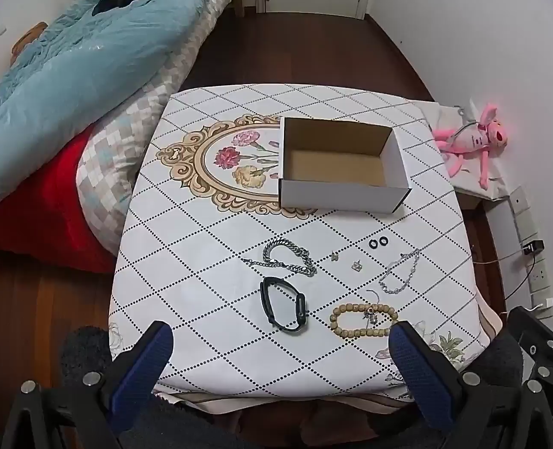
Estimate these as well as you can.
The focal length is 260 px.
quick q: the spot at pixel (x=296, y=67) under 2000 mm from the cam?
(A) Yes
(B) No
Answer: A
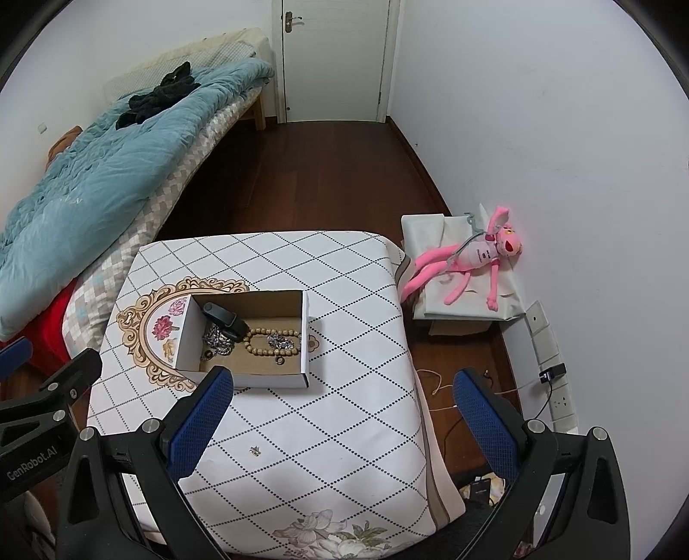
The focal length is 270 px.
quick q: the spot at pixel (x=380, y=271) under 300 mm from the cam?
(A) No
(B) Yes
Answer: A
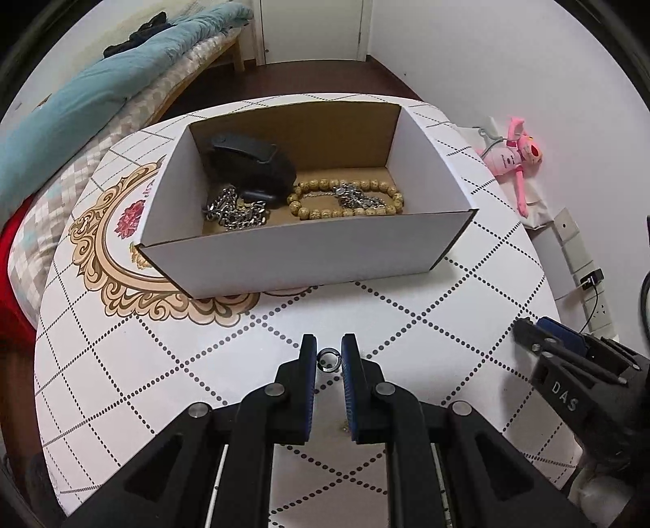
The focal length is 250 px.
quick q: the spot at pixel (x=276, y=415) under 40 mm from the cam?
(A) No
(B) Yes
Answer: A
